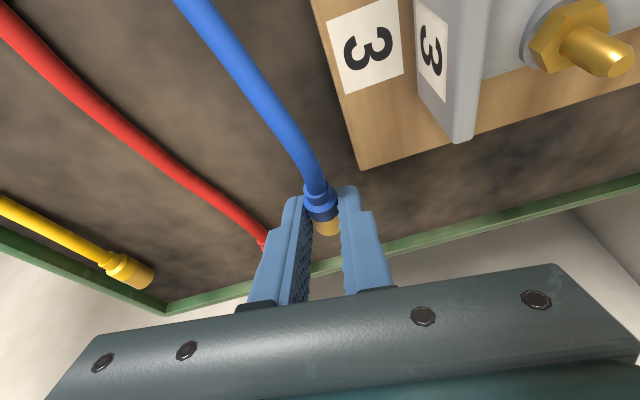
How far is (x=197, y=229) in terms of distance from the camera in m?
0.200

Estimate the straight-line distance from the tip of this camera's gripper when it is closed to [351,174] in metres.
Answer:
0.037

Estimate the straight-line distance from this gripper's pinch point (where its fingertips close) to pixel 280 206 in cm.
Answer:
5.0

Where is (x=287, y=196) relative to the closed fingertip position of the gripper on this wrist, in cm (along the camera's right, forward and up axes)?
(-2.4, 3.4, 0.6)

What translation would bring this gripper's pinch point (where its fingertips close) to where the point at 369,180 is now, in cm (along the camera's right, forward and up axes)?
(3.0, 3.3, 1.7)

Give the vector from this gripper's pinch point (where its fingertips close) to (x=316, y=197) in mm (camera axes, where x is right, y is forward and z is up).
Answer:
(-4, -24, 5)

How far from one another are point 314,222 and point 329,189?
24mm

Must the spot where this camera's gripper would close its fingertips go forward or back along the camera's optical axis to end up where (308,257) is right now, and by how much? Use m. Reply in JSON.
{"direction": "back", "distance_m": 0.029}

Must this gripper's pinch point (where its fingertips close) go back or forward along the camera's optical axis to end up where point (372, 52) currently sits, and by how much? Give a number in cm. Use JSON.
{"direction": "back", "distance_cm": 4.0}

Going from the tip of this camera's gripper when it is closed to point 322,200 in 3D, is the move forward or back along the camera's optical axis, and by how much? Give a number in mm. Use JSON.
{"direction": "back", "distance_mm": 21}

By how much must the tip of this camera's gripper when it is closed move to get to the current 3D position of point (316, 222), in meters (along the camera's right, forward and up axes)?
(-0.004, -0.007, -0.008)

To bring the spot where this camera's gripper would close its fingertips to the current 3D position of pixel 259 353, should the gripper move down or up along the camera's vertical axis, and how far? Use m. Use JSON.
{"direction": "down", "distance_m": 0.027}

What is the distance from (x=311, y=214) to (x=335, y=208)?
1.2 centimetres

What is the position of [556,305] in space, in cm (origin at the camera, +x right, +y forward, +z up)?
(4.3, 5.1, -1.9)

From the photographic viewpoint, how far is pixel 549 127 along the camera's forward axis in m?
0.171

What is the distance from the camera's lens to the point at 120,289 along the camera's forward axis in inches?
9.34

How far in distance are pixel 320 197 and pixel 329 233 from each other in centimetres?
3.3

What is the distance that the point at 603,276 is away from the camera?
0.326 metres

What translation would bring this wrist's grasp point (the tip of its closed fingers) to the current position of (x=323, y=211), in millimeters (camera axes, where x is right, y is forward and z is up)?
(-1, -18, -2)

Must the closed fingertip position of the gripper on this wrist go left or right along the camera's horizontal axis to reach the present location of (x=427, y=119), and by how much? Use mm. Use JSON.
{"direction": "right", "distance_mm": 51}
